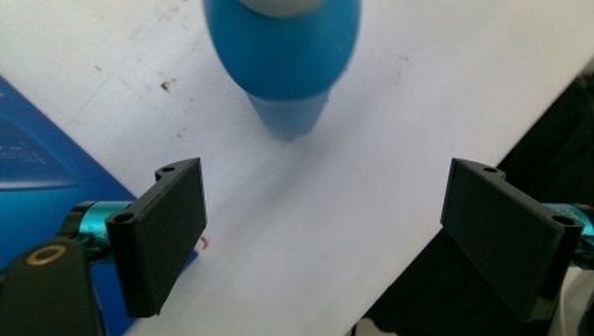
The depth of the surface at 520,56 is 26.0 centimeters.
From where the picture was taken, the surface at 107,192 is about 22.4 centimeters away.
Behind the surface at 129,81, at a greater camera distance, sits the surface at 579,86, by 10.9 centimeters.
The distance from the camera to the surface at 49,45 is 25.0 centimeters.
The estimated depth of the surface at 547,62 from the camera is 26.1 centimeters.
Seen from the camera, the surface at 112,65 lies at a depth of 25.2 centimeters.
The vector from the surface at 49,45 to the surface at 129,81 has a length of 7.1 centimeters.
